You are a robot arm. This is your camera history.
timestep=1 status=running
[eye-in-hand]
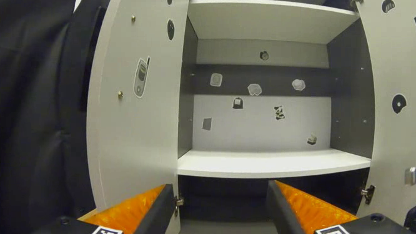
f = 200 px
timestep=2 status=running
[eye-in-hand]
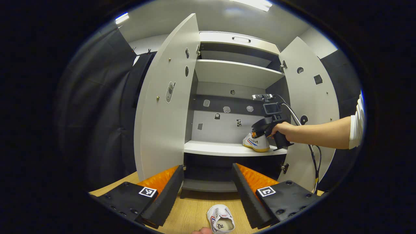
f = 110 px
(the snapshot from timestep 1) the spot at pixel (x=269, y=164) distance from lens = 47.5 cm
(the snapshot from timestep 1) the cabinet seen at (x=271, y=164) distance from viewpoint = 47.5 cm
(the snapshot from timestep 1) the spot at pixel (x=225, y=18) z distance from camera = 50.5 cm
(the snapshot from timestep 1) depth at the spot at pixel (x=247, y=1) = 41.4 cm
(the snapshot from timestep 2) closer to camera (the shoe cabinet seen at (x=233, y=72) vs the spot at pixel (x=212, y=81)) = The shoe cabinet seen at (x=233, y=72)
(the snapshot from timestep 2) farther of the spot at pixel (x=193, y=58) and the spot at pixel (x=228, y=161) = The spot at pixel (x=228, y=161)
